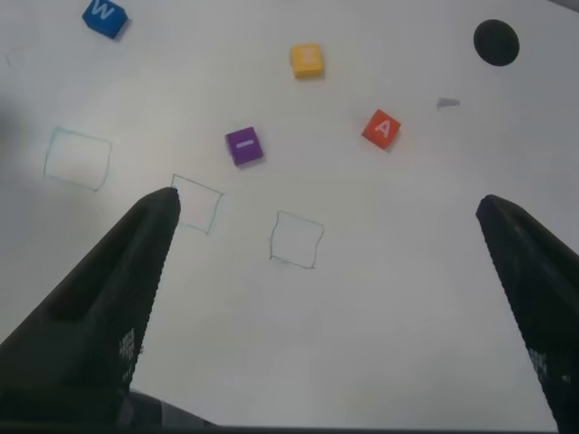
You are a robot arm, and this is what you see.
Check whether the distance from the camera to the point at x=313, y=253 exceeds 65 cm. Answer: no
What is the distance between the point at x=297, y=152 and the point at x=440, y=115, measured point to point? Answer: 17.2 cm
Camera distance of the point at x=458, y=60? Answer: 45.2 cm
